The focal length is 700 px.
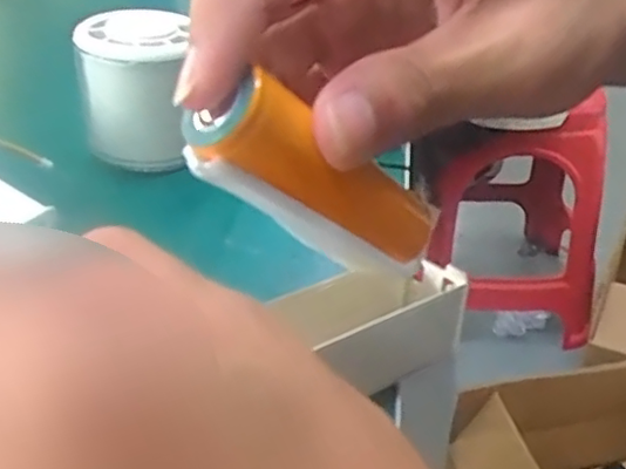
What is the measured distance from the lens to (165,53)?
0.959 ft

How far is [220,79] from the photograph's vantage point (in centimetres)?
13.5

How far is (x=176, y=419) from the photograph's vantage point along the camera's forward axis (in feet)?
0.330

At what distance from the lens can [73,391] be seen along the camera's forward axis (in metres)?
0.097

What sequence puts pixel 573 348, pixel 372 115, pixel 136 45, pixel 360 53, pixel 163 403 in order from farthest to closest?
pixel 573 348
pixel 136 45
pixel 360 53
pixel 372 115
pixel 163 403

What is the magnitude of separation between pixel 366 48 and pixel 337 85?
5.6 cm

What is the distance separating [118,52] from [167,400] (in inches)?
8.81

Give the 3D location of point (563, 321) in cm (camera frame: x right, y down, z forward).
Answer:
(45.2, 15.8, 126.1)

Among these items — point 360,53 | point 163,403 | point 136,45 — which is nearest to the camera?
point 163,403

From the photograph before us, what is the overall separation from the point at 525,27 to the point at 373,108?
0.143ft

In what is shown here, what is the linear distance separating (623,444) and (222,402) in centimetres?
100.7

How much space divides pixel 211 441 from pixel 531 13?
0.409 ft

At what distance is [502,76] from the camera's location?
6.43 inches

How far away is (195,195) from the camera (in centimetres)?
30.7

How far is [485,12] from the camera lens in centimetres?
16.9

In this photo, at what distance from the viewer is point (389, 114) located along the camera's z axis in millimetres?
153

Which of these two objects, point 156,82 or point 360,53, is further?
point 156,82

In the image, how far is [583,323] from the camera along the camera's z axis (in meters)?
1.270

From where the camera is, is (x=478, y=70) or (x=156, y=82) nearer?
(x=478, y=70)

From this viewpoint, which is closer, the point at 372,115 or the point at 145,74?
the point at 372,115

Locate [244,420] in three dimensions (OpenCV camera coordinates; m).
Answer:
(-0.011, 0.028, 0.106)

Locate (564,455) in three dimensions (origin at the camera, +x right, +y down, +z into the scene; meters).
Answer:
(0.347, 0.305, 0.963)

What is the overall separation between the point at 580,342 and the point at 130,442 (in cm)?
129.1
